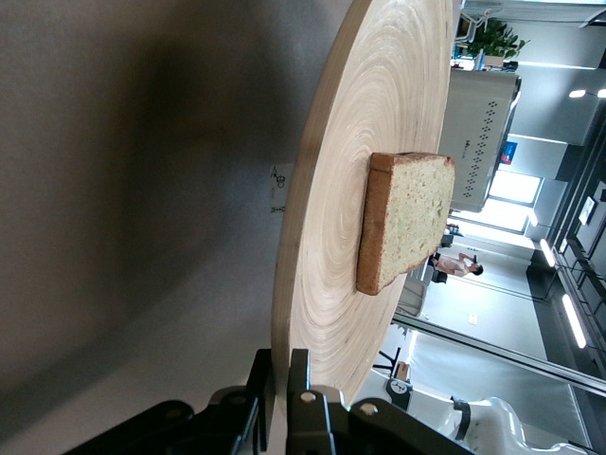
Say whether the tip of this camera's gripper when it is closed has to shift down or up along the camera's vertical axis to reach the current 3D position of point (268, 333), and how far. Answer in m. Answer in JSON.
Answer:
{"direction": "down", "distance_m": 0.027}

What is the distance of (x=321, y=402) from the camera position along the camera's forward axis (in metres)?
0.116

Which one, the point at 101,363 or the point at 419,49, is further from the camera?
the point at 419,49

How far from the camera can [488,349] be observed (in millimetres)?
1411

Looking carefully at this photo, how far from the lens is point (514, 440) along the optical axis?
30.25 inches

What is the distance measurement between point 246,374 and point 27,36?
0.266 m

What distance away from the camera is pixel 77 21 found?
114mm

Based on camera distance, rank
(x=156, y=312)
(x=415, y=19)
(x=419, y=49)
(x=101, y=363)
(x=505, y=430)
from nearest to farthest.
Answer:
(x=101, y=363) < (x=156, y=312) < (x=415, y=19) < (x=419, y=49) < (x=505, y=430)

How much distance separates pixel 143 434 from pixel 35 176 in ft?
0.276

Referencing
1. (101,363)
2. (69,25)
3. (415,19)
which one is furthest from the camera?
(415,19)

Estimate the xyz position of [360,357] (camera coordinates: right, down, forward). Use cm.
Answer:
(4.2, 9.8, 28.6)

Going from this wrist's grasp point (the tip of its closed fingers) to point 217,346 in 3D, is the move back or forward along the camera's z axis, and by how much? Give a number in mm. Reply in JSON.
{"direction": "forward", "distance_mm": 82}

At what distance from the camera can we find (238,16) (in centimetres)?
18.2

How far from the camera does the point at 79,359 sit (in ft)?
0.480

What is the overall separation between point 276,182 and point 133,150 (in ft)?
0.421

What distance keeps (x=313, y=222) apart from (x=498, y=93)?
1.929 ft

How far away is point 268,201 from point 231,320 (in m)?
0.088

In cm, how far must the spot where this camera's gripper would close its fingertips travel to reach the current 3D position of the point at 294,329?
1.9

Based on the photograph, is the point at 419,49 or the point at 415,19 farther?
the point at 419,49

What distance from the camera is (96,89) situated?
4.90 inches

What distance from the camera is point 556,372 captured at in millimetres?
1320

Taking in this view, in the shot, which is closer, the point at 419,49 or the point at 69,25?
the point at 69,25

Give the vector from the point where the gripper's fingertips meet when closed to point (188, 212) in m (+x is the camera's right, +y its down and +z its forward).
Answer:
(-0.049, -0.072, 0.021)

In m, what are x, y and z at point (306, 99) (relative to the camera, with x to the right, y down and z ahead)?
(0.000, -0.101, 0.278)

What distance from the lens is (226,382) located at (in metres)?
0.272

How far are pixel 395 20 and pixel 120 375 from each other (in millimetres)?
224

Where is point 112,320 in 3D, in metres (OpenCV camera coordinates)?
(-0.083, 0.038, 0.157)
